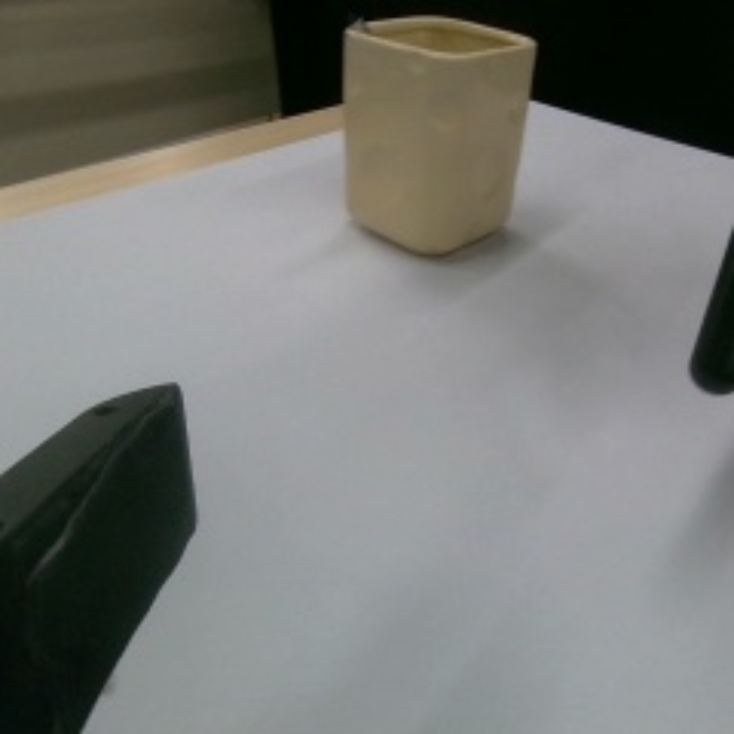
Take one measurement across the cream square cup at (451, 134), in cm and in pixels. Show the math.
Actual size ~ 9.4 cm
Endpoints: (347, 134), (521, 134)
Size in the image = 521 - 347 = 174 px
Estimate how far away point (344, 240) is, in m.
0.381
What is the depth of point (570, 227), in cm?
42.0
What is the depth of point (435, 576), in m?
0.209
